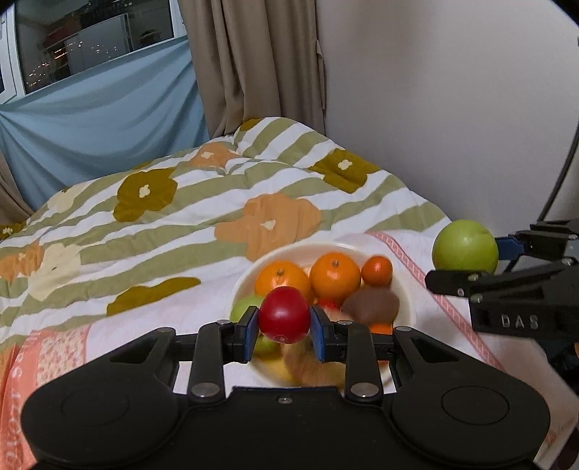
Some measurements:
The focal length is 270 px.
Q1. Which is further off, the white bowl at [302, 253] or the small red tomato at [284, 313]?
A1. The white bowl.

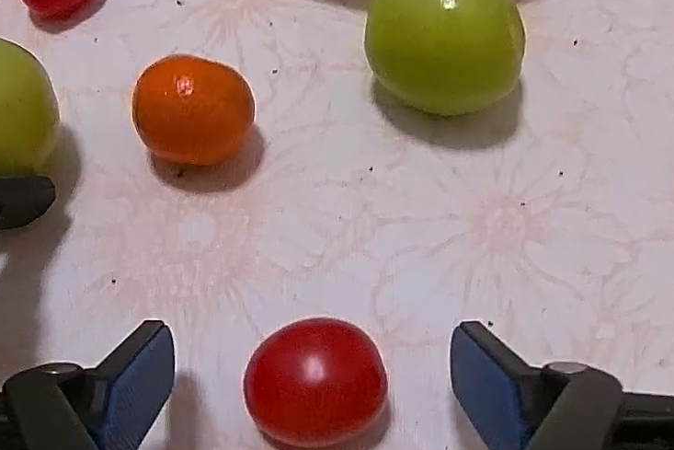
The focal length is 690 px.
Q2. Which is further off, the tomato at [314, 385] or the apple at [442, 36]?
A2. The apple.

